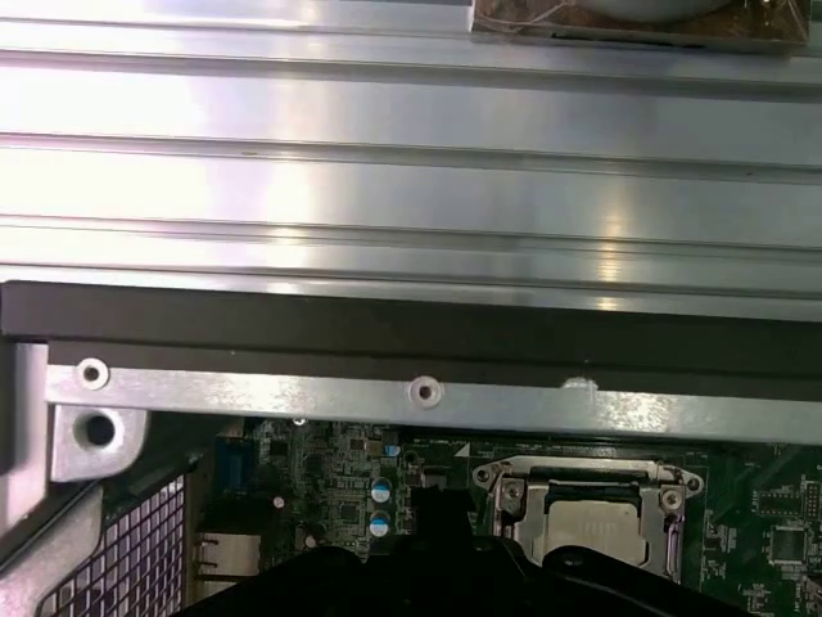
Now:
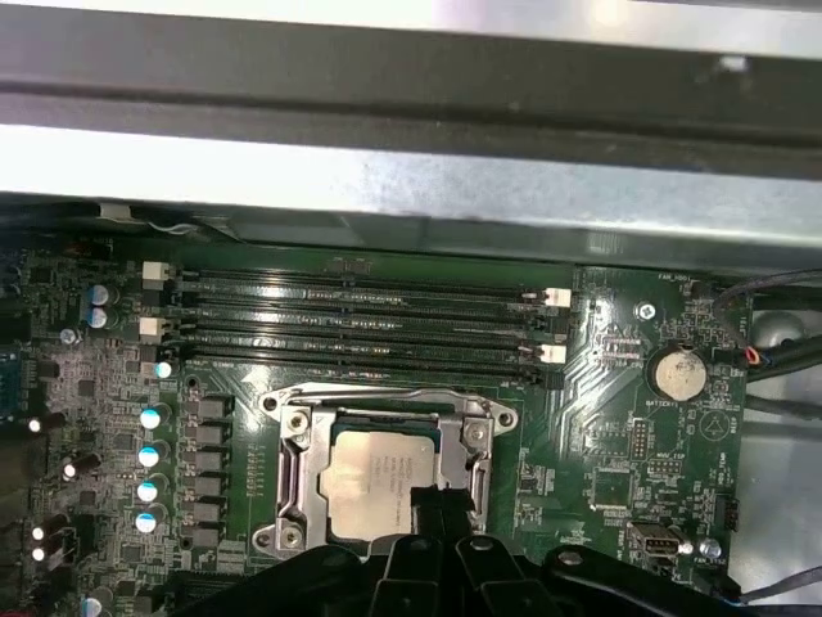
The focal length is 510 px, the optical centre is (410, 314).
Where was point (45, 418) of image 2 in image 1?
[283, 494]
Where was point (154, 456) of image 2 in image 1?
[384, 528]
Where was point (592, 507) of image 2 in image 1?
[771, 562]
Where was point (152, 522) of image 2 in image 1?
hidden
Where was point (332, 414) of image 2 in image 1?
[544, 486]
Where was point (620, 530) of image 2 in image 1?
[797, 583]
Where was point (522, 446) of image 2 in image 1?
[706, 508]
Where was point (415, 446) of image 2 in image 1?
[620, 512]
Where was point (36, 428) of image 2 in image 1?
[281, 505]
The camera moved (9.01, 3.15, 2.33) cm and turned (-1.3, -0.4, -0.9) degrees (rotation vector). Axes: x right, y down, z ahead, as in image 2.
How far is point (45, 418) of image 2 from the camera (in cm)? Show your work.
In image 1: (283, 494)
Lens distortion: small
With the camera's turn undone = (283, 494) rotated by (1.3, 0.4, 0.9) degrees = (285, 479)
Shift in x = 285 - 45 = 240 px
Pixels from centre = 285 - 410 = -125 px
Depth = (focal length * move right - pixels from centre * move ahead) / shift = (510 * 9.01 - (-125) * 2.33) / 240 = (4595.1 - (-291.25)) / 240 = 4886.35 / 240 = 20.4 cm
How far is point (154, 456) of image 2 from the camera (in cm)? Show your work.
In image 1: (384, 528)
Lens distortion: small
With the camera's turn undone = (384, 528) rotated by (1.3, 0.4, 0.9) degrees = (385, 514)
Shift in x = 385 - 154 = 231 px
Pixels from centre = 385 - 410 = -25 px
Depth = (focal length * move right - pixels from centre * move ahead) / shift = (510 * 9.01 - (-25) * 2.33) / 231 = (4595.1 - (-58.25)) / 231 = 4653.35 / 231 = 20.1 cm
